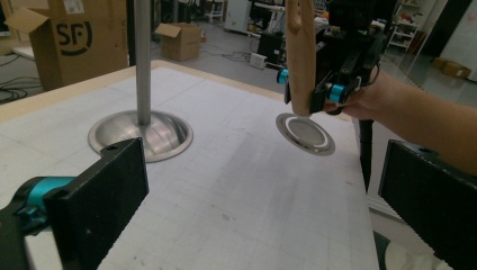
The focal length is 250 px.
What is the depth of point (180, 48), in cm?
277.5
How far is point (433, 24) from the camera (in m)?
4.790
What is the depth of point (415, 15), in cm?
513.4
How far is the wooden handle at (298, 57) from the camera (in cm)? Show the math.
Actual size ≈ 2.0 cm
Opposite edges: (287, 57), (315, 57)
Apparent size = 315 − 287 = 28 px
Distance from the camera = focal length × actual size ÷ apparent size = 250 × 2.0 ÷ 28 = 17.9 cm
